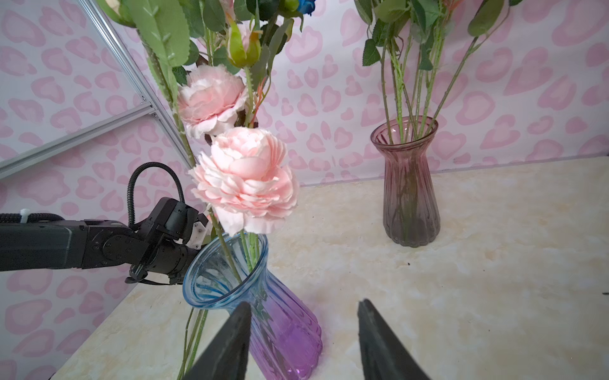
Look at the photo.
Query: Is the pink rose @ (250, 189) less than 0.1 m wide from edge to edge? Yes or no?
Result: yes
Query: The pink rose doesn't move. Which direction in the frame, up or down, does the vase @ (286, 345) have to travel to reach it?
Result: up
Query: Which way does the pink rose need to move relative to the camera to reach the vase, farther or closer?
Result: farther
